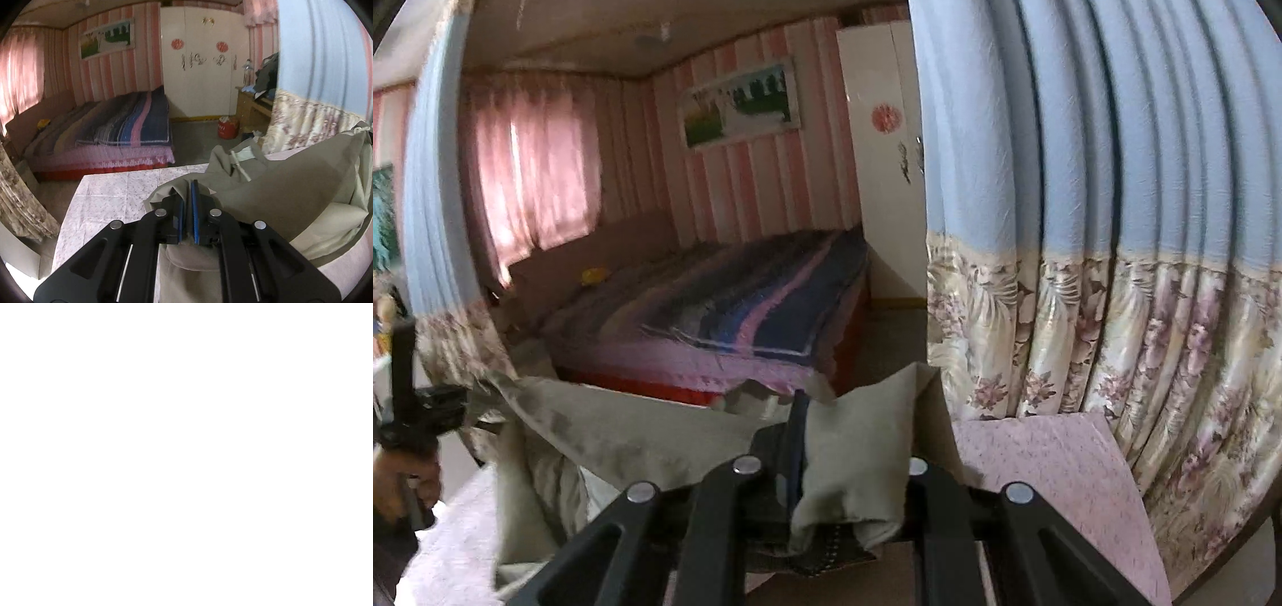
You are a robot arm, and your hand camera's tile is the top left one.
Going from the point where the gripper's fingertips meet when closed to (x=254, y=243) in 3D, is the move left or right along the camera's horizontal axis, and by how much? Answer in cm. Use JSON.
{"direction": "right", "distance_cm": 3.4}

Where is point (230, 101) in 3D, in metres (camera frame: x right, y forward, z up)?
(0.827, 2.553, 0.915)

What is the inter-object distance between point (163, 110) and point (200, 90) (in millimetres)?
1094

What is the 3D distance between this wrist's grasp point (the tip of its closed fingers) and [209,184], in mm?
236

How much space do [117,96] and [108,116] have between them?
134.6 cm

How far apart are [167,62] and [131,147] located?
1680 millimetres

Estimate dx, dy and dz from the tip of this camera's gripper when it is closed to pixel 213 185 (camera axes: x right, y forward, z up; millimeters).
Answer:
(66, 221, -55)

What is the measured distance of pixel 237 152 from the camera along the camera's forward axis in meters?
0.491

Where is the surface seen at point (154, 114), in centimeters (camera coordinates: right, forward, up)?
(-34.6, 147.7, 37.0)

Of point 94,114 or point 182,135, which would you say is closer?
point 94,114

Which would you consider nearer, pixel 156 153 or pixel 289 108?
pixel 289 108

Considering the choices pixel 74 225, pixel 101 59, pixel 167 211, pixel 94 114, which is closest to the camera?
pixel 167 211

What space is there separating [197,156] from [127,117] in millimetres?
936

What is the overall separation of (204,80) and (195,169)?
225.5 cm

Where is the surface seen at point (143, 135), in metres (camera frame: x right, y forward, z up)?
(-0.363, 1.170, 0.118)

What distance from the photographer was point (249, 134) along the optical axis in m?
1.585

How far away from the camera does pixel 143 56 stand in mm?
2377

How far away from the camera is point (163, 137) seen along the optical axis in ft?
3.884

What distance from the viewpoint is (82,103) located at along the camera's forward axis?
2601 mm

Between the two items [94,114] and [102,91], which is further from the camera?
[102,91]

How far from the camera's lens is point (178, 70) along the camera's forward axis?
7.076ft

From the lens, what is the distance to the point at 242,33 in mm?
1866

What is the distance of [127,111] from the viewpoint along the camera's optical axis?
161.5 centimetres

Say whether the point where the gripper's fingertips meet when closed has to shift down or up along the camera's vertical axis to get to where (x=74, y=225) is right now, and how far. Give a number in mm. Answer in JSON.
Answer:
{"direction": "down", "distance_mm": 174}

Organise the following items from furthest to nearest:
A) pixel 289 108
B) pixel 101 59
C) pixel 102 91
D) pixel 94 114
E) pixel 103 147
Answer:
pixel 102 91
pixel 101 59
pixel 94 114
pixel 103 147
pixel 289 108

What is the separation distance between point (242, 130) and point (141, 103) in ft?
4.986

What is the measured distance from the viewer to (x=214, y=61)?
6.976ft
